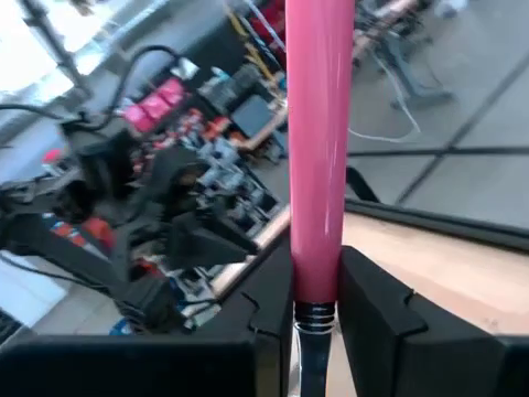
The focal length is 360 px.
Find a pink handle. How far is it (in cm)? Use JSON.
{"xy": [317, 18], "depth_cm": 7.3}
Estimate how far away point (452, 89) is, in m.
2.765
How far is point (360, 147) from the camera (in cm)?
309.1
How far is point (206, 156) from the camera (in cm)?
214.0
